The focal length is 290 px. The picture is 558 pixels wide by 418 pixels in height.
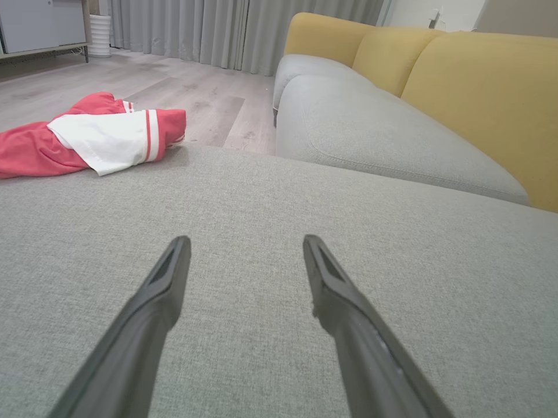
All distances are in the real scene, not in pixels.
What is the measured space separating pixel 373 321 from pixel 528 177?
947 mm

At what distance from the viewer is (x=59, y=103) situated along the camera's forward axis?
1.454 meters

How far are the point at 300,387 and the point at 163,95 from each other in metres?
2.169

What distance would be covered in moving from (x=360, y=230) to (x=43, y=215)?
1.003 feet

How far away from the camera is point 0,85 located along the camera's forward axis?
5.001ft

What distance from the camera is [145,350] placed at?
62 millimetres

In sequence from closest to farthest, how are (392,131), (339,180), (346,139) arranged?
(339,180), (346,139), (392,131)

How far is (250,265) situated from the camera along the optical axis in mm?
233

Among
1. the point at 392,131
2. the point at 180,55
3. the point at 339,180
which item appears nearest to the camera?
the point at 339,180

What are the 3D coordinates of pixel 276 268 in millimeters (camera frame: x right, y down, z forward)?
(-2, 50, 236)

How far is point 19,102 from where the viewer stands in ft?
4.464

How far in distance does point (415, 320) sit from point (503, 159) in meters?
0.869

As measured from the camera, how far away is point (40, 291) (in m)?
0.174

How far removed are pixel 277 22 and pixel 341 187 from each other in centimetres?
352.9

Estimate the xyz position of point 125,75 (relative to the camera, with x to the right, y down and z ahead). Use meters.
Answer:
(-1.271, -1.118, 2.253)

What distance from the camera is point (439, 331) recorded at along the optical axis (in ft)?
0.723

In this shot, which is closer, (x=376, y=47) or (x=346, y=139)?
(x=346, y=139)

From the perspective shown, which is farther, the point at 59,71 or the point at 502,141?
the point at 59,71

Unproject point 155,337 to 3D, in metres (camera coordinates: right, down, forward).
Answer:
(-0.031, 0.033, 0.068)

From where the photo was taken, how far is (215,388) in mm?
156

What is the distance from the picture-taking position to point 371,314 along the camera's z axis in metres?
0.072

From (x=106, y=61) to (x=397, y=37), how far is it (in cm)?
249.9

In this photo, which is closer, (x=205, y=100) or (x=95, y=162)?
(x=95, y=162)
